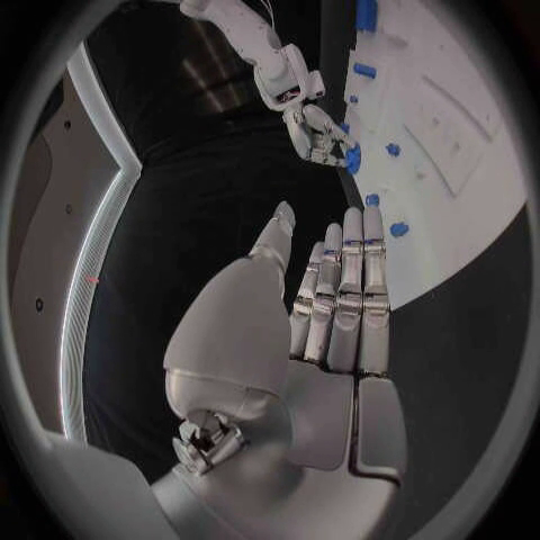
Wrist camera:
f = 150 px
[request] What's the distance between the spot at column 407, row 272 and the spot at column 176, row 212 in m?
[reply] 1.186 meters.
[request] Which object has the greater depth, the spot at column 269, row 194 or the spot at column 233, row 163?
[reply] The spot at column 233, row 163.
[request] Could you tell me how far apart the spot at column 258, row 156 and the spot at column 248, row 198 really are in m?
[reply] 0.384 meters.
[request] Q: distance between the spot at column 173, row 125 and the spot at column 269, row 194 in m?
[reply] 1.248 meters.
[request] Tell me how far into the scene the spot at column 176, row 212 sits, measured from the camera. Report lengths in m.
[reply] 0.905 meters.
